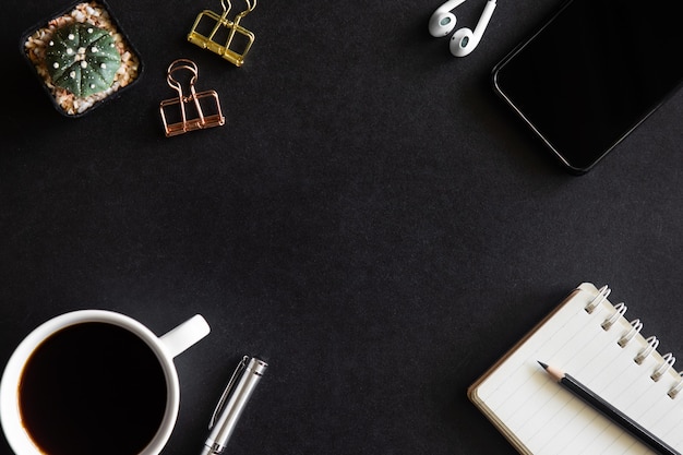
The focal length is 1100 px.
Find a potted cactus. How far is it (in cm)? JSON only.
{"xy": [82, 59], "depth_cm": 56.4}
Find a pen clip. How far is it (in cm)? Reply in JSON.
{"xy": [227, 391], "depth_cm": 60.0}
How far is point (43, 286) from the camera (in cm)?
59.3
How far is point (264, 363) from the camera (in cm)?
59.5
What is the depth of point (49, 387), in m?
0.562
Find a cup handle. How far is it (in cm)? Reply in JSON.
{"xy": [186, 335], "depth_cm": 55.2}
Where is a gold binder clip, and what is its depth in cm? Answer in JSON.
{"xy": [190, 104], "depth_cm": 60.5}
